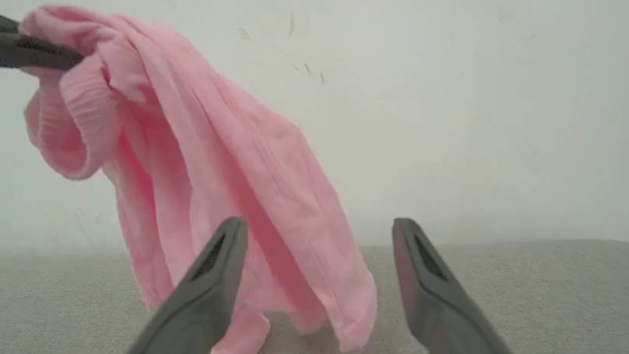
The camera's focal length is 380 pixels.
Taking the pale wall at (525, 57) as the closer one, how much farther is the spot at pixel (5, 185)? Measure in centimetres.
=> Roughly 14.3 centimetres.
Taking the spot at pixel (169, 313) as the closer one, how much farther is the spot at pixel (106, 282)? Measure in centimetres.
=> Roughly 34.4 centimetres.
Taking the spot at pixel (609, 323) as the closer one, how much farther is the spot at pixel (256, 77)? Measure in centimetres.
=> Roughly 19.7 centimetres.
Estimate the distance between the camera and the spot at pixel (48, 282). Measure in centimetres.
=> I'd say 43.5 centimetres.
